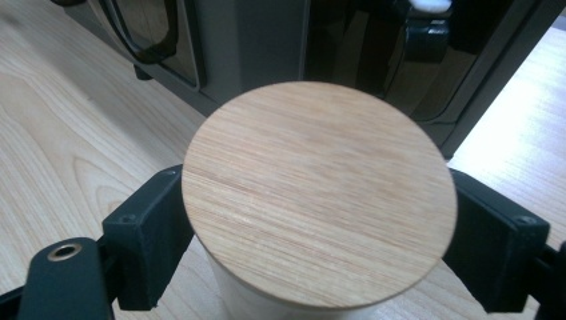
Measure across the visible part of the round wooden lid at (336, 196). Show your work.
Real size ~ 5.8 cm
Opposite edges: (183, 196), (454, 196)
Size in the image = 454 - 183 = 271 px
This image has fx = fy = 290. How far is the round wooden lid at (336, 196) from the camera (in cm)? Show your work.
Depth = focal length * real size / size in the image = 290 * 5.8 / 271 = 6.2 cm
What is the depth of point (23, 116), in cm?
19.8
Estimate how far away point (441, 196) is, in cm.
6.2
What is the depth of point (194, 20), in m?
0.137
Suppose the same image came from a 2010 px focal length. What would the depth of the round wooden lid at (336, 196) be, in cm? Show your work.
Depth = focal length * real size / size in the image = 2010 * 5.8 / 271 = 43.0 cm
